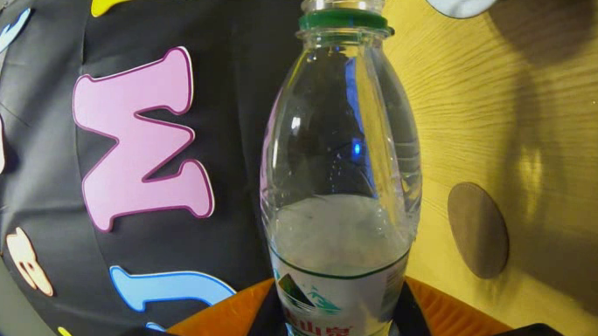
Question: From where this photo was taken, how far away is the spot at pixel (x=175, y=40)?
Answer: It's roughly 0.484 meters from the lens.

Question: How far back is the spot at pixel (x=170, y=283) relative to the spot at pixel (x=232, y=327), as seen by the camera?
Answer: Estimated 0.394 meters.

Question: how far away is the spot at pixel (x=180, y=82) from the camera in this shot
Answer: Approximately 0.483 meters.

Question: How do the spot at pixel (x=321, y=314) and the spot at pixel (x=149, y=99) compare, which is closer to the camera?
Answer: Should be the spot at pixel (x=321, y=314).

